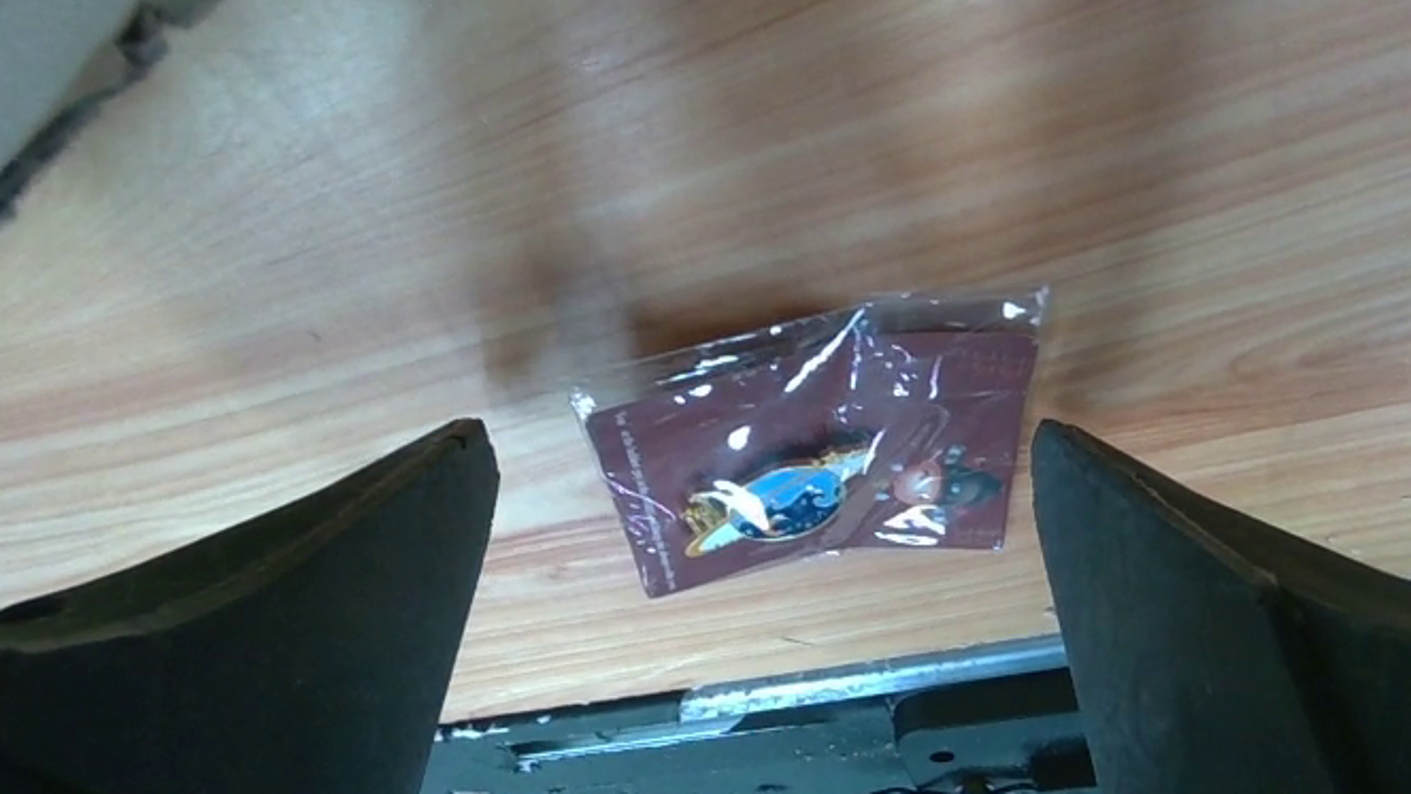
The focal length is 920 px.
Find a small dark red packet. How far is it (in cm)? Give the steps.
Location: (807, 437)
Endpoints: (600, 472), (1021, 411)
Apparent size = √((1021 - 600)² + (472 - 411)²) = 425 px
Real size ≈ 7.1 cm
Depth = focal length × real size / apparent size = 920 × 7.1 / 425 = 15.4 cm
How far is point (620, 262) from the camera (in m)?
0.14
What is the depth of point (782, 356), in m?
0.14
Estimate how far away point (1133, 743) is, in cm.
10.5
